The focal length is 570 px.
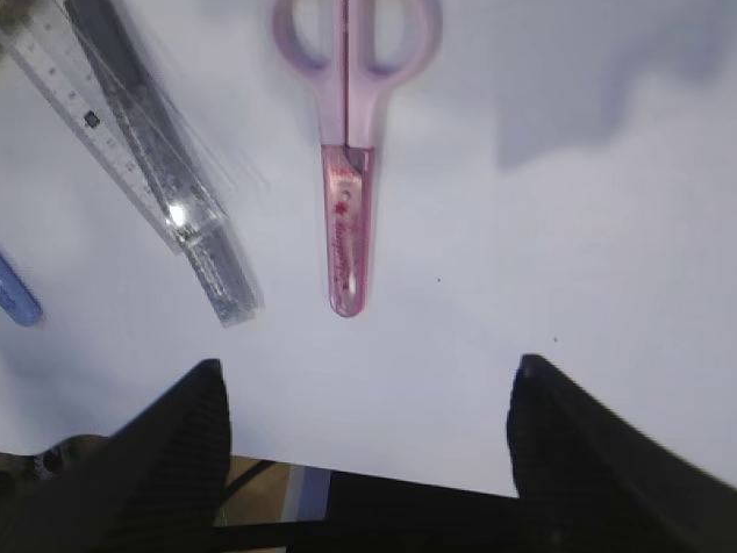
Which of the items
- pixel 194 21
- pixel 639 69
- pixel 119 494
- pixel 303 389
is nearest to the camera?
pixel 119 494

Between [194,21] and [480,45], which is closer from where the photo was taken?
[480,45]

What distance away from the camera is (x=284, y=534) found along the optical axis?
496 mm

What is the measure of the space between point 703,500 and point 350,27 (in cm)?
15.8

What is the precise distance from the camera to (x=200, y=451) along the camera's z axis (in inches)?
4.03

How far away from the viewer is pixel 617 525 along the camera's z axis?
0.075 metres

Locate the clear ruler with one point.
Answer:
[107, 119]

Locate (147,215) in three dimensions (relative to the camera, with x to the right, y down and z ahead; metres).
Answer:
(-0.085, -0.024, 0.220)

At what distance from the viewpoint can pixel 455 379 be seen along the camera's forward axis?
9.20 inches

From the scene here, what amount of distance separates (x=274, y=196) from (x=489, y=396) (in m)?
0.117

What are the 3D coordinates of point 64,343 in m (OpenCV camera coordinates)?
(-0.152, 0.033, 0.291)

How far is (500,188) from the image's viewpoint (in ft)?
0.629

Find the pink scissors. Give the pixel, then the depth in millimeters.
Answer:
[349, 171], 199 millimeters

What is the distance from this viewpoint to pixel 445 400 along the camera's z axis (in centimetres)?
24.0

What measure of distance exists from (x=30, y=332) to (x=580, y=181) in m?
0.271

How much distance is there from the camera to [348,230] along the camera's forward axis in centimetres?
21.0

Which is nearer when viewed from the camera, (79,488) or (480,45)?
(79,488)

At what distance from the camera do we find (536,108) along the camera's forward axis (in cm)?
17.7

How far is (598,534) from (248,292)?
0.181 m
